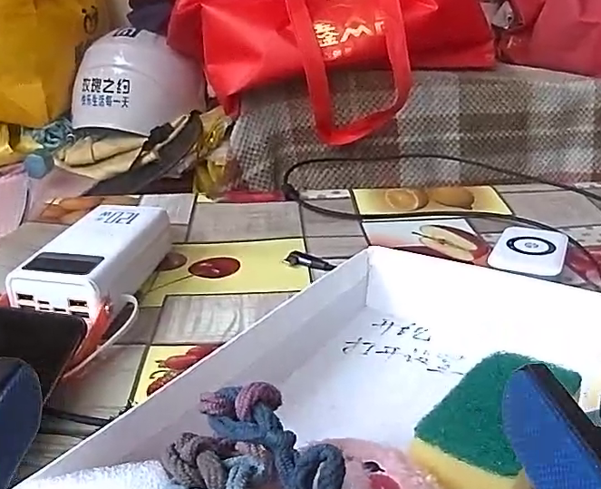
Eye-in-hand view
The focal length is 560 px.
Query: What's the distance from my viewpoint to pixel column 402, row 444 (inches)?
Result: 9.1
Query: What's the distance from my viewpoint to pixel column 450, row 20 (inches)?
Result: 25.0
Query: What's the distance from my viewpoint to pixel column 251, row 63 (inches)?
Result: 24.9
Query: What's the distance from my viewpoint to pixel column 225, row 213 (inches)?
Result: 20.9
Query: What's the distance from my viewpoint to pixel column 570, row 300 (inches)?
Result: 11.1
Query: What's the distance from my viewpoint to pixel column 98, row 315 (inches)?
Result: 12.1
